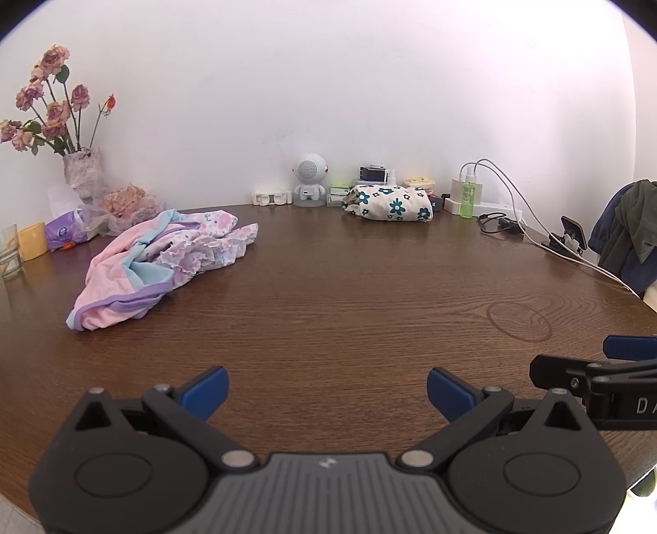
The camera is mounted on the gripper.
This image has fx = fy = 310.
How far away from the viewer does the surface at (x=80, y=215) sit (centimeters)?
~49.6 centimeters

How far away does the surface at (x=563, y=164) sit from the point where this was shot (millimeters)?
~718 millimeters

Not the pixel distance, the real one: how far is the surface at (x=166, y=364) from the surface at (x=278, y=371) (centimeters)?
~9.4 centimeters

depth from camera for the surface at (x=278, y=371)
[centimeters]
~21.9 centimeters

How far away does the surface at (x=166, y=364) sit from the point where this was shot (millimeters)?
~218 millimeters

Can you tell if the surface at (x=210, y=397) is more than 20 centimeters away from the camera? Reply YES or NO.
NO

